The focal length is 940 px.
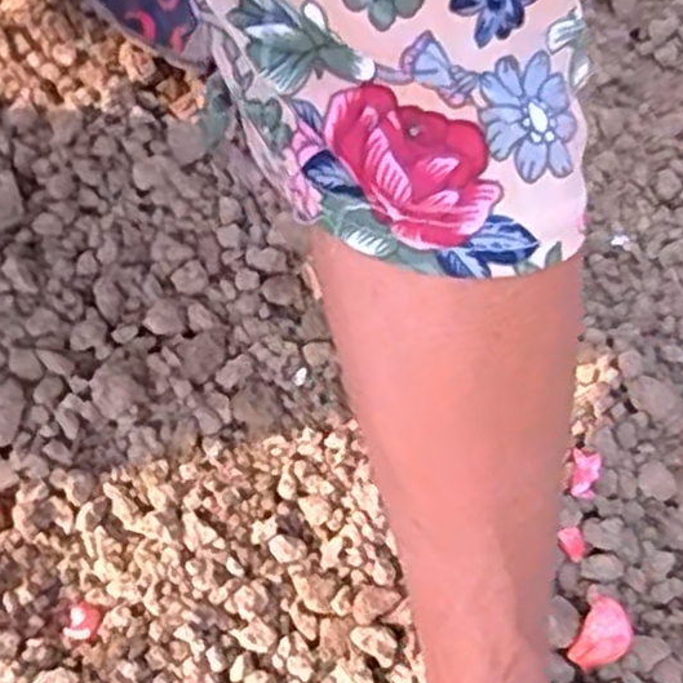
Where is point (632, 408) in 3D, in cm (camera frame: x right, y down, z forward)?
(13.4, 3.2, 44.0)

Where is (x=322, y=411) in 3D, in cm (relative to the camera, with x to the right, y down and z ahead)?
(-0.9, 3.3, 44.5)

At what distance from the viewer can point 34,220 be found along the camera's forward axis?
0.483m

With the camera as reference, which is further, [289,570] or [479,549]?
[289,570]

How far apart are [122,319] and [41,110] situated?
0.424 ft

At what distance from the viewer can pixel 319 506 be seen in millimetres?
428

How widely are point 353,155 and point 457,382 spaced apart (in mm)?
62

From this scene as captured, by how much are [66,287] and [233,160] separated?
106 mm

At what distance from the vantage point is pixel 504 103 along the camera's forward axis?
21.0 centimetres

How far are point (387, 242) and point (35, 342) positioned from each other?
10.62 inches

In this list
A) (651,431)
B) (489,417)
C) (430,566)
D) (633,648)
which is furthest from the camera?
(651,431)

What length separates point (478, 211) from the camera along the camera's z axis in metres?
0.220

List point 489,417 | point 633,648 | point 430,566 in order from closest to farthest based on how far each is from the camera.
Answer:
point 489,417 → point 430,566 → point 633,648

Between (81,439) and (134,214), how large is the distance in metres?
0.123

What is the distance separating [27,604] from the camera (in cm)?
40.0

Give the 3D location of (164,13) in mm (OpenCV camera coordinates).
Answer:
(-92, -168, 500)

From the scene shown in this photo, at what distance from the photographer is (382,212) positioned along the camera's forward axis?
228 mm

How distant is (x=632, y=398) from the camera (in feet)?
1.434

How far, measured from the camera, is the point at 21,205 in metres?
0.486

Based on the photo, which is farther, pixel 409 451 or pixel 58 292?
pixel 58 292

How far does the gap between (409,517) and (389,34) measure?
133 millimetres

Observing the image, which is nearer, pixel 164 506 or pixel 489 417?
pixel 489 417

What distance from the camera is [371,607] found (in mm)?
401
